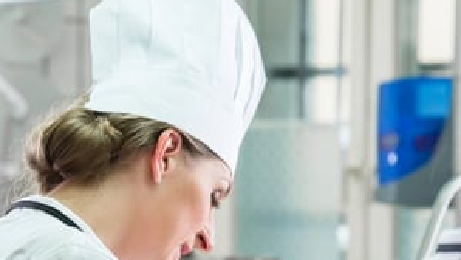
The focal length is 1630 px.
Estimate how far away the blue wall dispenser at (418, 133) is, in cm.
490.2
